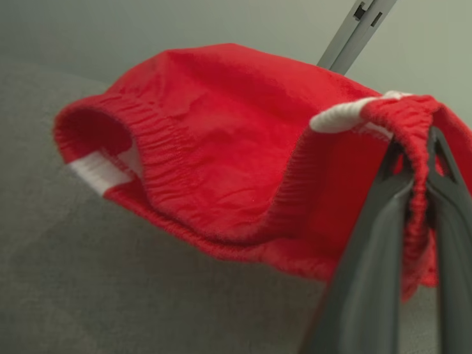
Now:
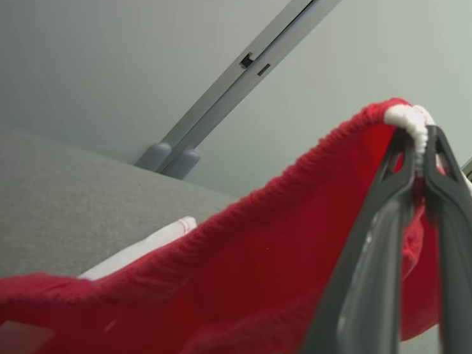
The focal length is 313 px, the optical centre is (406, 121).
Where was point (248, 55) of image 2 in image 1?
[361, 5]
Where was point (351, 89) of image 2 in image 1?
[465, 29]
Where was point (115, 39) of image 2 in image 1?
[240, 5]
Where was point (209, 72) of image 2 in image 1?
[326, 28]
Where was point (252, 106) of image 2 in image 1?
[368, 58]
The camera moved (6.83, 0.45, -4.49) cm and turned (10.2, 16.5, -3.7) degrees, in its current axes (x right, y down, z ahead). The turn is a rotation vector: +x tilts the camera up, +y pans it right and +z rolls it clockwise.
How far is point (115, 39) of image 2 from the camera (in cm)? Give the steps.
Match in image 1: (240, 5)
Lens distortion: too large to triangulate
Estimated depth: about 45.6 cm
